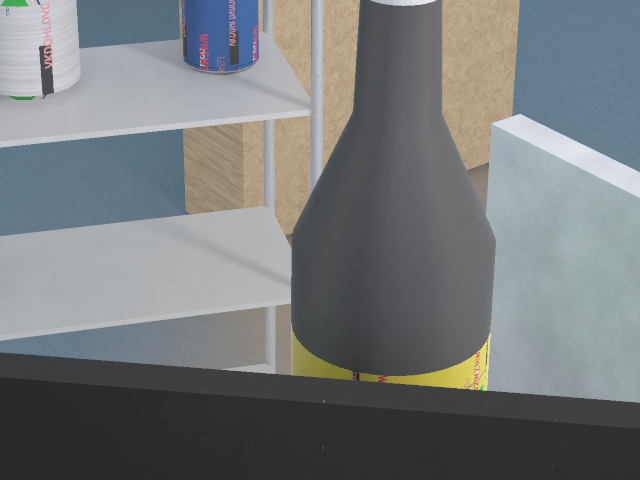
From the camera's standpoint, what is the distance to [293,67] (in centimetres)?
266.0

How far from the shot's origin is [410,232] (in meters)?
0.628

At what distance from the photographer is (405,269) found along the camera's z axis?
0.629 m

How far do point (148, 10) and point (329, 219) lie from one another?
304.2cm

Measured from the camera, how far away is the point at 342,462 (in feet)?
1.692

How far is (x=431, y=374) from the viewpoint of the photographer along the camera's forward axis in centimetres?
64.9

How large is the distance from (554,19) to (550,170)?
108.83 inches

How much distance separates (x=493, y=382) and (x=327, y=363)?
0.339 m

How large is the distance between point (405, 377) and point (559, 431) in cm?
15.1

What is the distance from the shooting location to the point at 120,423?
1.704 feet

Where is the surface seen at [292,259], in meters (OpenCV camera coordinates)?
(-0.010, 0.007, 0.660)

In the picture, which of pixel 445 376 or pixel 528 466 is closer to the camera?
pixel 528 466

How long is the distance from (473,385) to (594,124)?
2.546m

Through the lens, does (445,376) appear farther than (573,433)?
Yes

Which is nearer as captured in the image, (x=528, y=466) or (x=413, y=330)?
(x=528, y=466)

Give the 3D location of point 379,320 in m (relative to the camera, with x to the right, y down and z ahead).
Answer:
(0.021, 0.029, 0.636)

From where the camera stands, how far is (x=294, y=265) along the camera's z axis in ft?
2.157

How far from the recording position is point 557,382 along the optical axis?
0.934m

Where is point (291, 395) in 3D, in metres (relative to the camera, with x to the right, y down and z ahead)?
(-0.008, 0.044, 0.510)

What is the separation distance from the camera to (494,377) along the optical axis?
3.204 feet

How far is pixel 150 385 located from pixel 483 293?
176mm
